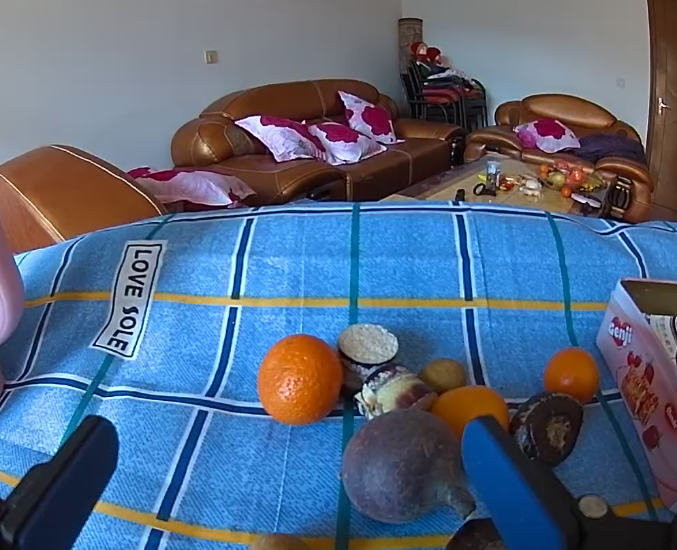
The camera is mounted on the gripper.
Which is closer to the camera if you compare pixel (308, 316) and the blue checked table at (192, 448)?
blue checked table at (192, 448)
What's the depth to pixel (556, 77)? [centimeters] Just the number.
328.3
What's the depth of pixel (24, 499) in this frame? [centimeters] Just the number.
5.5
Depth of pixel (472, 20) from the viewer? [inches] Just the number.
137.7
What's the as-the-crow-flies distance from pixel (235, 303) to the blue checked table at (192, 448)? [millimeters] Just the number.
110
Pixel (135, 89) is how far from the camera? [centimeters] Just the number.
198.1
